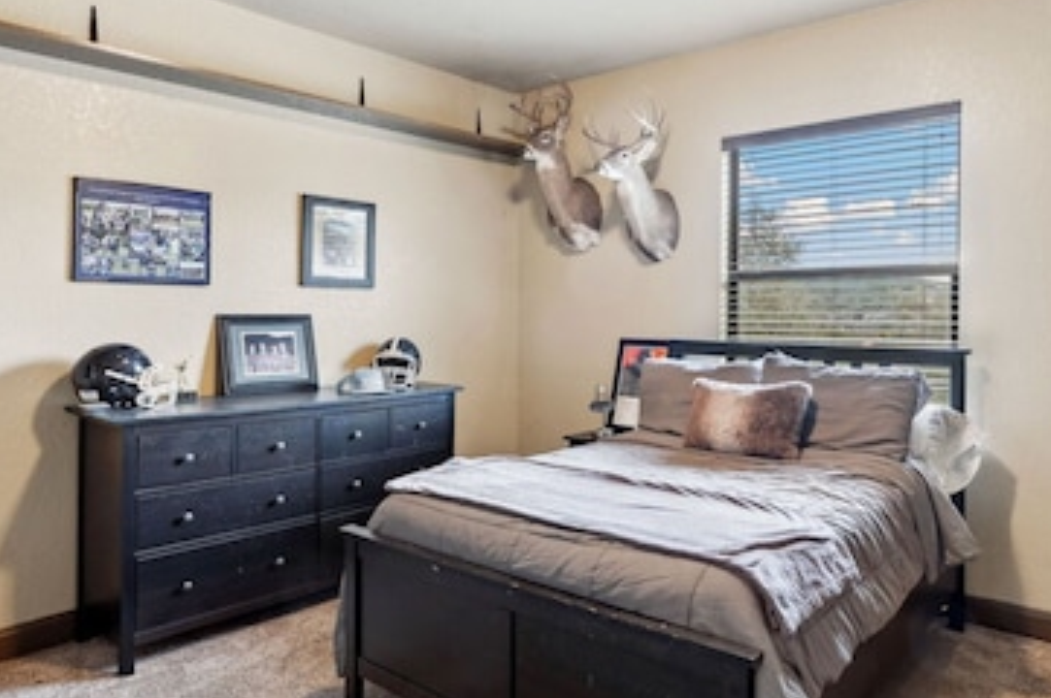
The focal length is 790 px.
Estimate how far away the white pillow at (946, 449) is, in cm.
307.4
